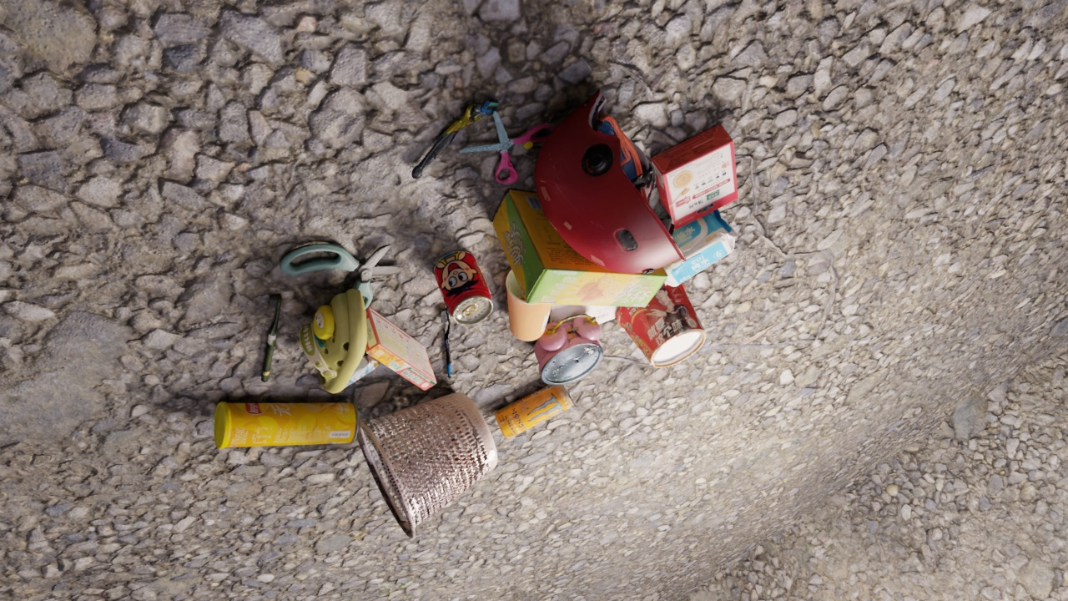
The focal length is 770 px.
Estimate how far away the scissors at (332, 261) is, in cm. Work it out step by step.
Edge pixels: (280, 260), (373, 296)
True size parallel to the image plane ≈ 14.0 cm
Size in pixels = sqrt((373 - 280)^2 + (296 - 260)^2) = 100 px
Distance from the camera = focal length * true size / size in pixels = 770 * 14.0 / 100 = 107.8 cm
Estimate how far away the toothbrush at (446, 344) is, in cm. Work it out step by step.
Edge pixels: (446, 309), (447, 379)
True size parallel to the image plane ≈ 11.5 cm
Size in pixels = sqrt((447 - 446)^2 + (379 - 309)^2) = 70 px
Distance from the camera = focal length * true size / size in pixels = 770 * 11.5 / 70 = 126.5 cm
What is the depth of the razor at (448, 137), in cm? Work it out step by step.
Edge pixels: (411, 173), (494, 100)
True size parallel to the image plane ≈ 13.6 cm
Size in pixels = sqrt((494 - 411)^2 + (173 - 100)^2) = 111 px
Distance from the camera = focal length * true size / size in pixels = 770 * 13.6 / 111 = 94.3 cm
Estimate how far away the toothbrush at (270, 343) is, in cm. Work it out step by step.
Edge pixels: (277, 293), (266, 381)
True size parallel to the image plane ≈ 12.8 cm
Size in pixels = sqrt((277 - 266)^2 + (381 - 293)^2) = 89 px
Distance from the camera = focal length * true size / size in pixels = 770 * 12.8 / 89 = 110.7 cm
